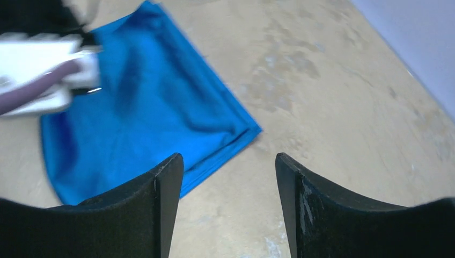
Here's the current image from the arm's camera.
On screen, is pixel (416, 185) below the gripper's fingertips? Yes.
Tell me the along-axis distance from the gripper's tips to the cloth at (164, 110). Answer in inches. 5.6 in ahead.
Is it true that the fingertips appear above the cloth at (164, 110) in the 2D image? No.
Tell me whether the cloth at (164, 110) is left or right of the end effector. It's left for the cloth at (164, 110).
